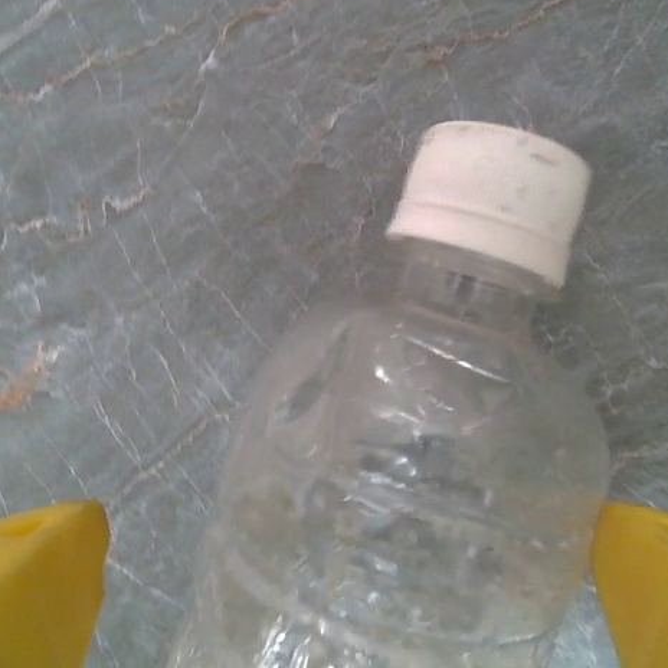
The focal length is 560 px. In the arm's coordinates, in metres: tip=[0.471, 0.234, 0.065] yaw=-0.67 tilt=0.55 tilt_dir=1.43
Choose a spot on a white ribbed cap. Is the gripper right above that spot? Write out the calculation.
White ribbed cap: pixel (495, 192)
Going straight down, the gripper lands at: (403, 468)
Gap right in the picture ≈ 0.023 m
Gap up in the picture ≈ 0.054 m
Picture right, in the arm's axes = (cos(yaw), sin(yaw)) = (cos(-0.67), sin(-0.67)) = (0.784, -0.621)
Picture up, in the arm's axes = (-sin(yaw), cos(yaw)) = (0.621, 0.784)
Move = gap right × picture right + gap up × picture up = 0.023 × (0.784, -0.621) + 0.054 × (0.621, 0.784) = (0.052, 0.028) m
Goal = tip + move = (0.471, 0.234) + (0.052, 0.028) = (0.523, 0.262) m
Distance to move = √(0.052² + 0.028²) = 0.059 m
Lined up (within 0.02 m)? 0.059 ≥ 0.02, so no
